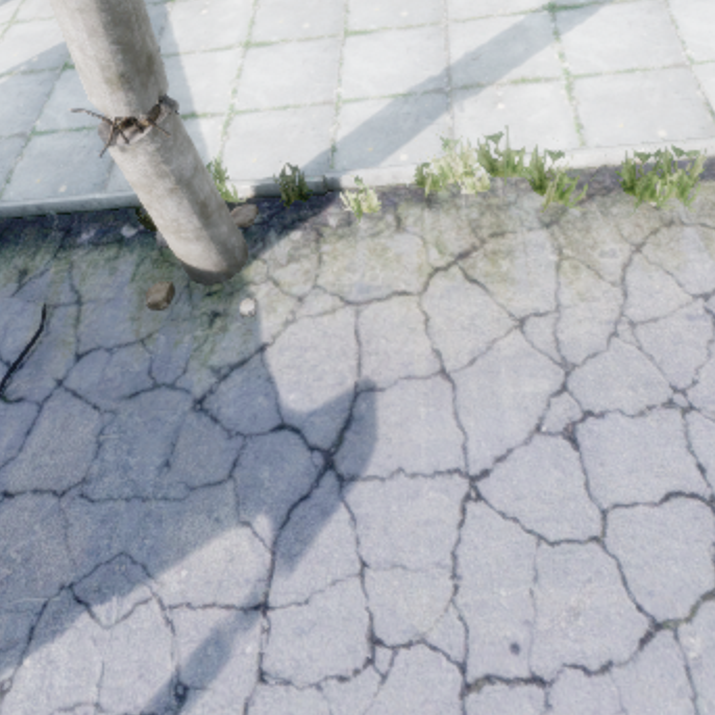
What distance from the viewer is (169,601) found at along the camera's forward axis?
12.9ft

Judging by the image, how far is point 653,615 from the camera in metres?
3.46

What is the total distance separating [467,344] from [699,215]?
1882 mm

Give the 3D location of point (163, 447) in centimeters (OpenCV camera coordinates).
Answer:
(-121, 52, 438)

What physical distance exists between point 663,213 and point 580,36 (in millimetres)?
2126

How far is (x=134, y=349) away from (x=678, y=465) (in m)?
3.55

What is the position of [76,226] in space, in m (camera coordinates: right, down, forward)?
(-2.32, -1.13, 5.49)

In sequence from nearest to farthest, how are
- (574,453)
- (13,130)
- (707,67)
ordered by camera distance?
1. (574,453)
2. (707,67)
3. (13,130)

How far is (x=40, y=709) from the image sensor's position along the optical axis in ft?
12.5

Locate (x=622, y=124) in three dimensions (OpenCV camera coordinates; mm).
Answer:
(2091, -1855, 4958)

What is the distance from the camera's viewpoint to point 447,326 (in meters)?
4.41

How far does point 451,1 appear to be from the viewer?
240 inches

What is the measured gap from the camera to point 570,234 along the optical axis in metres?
4.57

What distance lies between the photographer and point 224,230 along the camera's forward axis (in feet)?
15.1

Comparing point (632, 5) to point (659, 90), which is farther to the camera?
point (632, 5)

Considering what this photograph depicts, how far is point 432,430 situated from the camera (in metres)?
4.10

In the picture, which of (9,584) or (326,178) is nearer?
(9,584)

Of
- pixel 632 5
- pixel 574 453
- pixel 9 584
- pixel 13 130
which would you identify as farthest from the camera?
pixel 13 130

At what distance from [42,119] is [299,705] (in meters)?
5.57

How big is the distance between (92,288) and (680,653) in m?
4.40

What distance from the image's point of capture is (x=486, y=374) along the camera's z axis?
4.20 m

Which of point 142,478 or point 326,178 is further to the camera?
point 326,178

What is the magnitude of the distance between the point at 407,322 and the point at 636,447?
158cm
